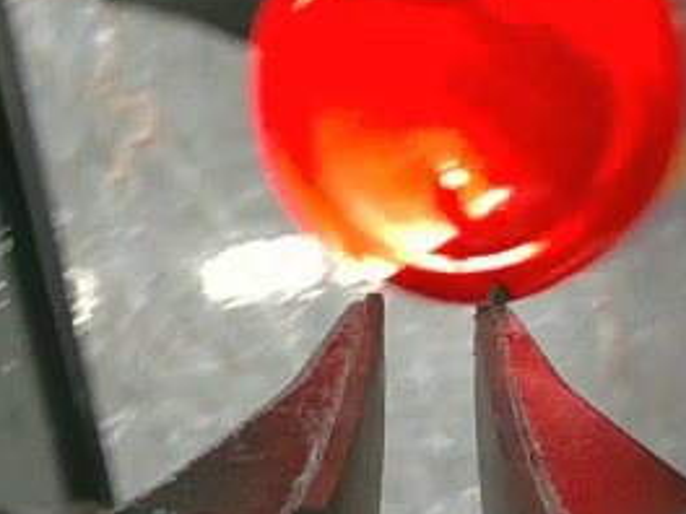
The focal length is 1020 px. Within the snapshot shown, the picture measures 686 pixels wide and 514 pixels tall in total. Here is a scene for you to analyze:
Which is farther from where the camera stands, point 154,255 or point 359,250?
point 154,255

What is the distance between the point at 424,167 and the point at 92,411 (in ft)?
0.746

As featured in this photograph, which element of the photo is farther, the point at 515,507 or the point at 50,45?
the point at 50,45

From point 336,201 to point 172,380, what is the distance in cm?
19.0

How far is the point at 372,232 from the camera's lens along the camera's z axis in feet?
0.491

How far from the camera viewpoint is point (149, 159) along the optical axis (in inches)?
12.33

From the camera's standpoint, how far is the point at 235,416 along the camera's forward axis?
0.323 metres

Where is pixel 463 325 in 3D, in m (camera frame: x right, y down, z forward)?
(0.035, 0.019, 0.288)

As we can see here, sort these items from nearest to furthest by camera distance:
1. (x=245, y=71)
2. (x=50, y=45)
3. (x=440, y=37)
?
(x=440, y=37) < (x=245, y=71) < (x=50, y=45)

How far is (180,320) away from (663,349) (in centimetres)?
14.6

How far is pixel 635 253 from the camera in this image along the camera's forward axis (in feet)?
0.873

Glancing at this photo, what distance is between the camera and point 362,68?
0.147 metres

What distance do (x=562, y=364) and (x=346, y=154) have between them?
15.0 cm

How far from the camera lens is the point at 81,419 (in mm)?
346

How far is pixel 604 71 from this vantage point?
134mm

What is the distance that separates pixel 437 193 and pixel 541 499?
71 millimetres

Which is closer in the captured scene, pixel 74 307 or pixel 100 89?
pixel 100 89

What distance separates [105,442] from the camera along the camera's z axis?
34.5 centimetres

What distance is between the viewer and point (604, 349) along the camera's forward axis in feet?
0.903

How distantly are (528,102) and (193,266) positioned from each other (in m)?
0.192

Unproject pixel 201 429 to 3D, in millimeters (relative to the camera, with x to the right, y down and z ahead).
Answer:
(-44, 54, 329)

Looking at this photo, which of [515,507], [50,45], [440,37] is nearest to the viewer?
[515,507]

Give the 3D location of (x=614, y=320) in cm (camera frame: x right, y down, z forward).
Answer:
(7.4, 1.7, 27.2)
